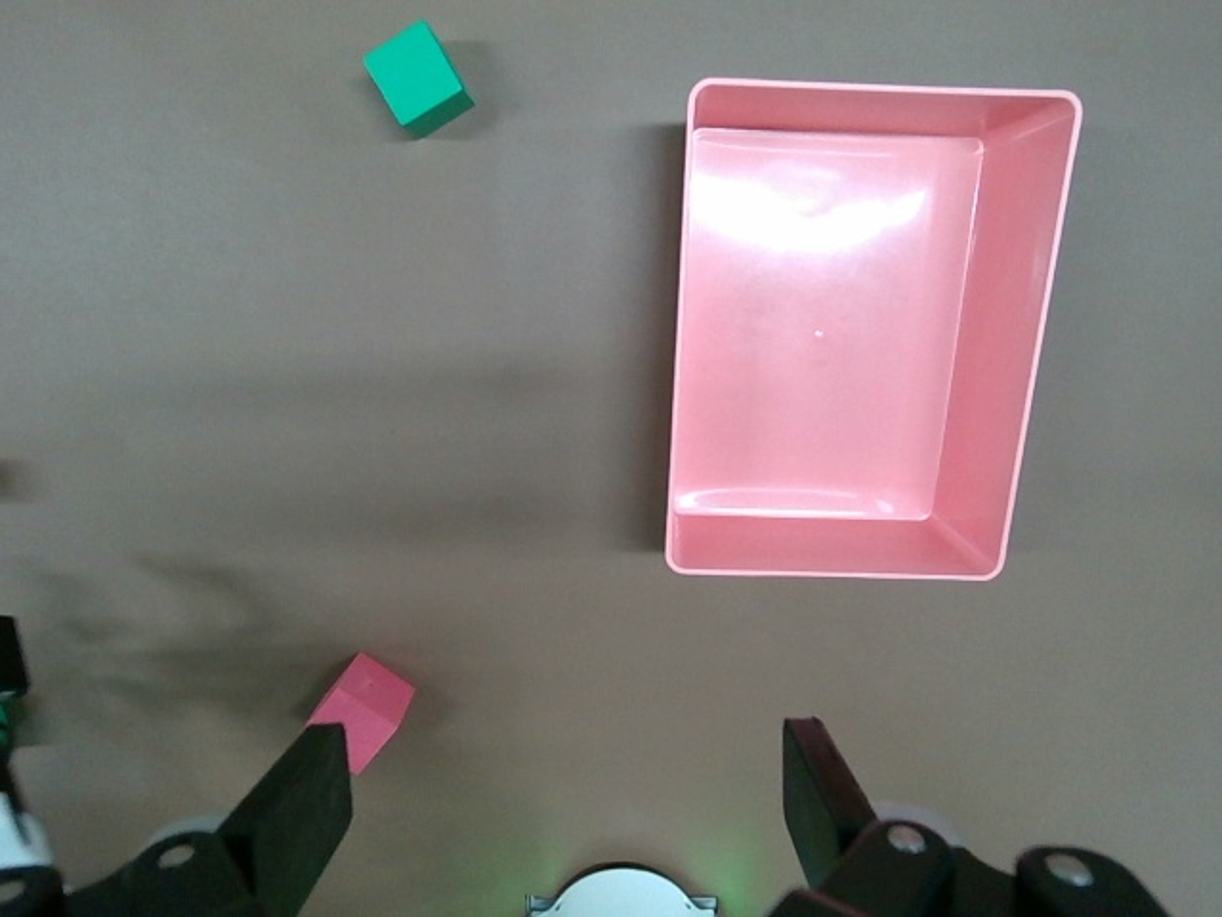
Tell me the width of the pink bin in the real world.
Approx. 0.253 meters.
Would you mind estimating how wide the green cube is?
Approx. 0.048 meters.
